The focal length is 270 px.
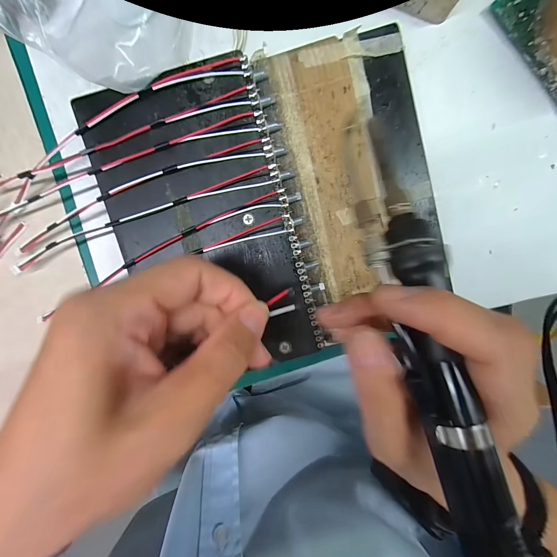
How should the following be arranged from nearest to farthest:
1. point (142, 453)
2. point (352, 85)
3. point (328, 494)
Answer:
point (142, 453), point (352, 85), point (328, 494)

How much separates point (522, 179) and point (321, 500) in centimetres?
29.4

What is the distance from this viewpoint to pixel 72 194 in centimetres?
20.7

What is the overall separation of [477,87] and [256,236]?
0.661ft

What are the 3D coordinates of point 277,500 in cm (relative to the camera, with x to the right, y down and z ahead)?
(-0.1, 18.2, 22.3)

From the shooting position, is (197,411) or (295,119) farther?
(295,119)

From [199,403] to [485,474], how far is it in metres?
0.108

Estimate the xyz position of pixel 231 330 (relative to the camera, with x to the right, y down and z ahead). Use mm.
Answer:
(-20, 23, 118)

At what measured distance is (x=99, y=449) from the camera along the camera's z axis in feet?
0.290

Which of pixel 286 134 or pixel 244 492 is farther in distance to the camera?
pixel 244 492

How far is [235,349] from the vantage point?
115mm

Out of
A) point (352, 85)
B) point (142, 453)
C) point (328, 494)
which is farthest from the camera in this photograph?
point (328, 494)

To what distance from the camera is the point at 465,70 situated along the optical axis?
20.3 centimetres

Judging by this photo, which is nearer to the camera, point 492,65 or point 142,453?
point 142,453

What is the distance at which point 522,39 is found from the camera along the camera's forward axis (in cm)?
19.6

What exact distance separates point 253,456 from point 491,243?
271 mm

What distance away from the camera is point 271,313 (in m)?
0.137

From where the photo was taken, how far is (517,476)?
0.167 metres

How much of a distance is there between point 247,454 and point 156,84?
0.293m

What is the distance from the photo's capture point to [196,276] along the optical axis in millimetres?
115

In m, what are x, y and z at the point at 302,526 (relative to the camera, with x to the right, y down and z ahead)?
(0.017, 0.177, 0.195)

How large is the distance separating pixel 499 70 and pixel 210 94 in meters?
0.212

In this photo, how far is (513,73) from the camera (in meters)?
0.200
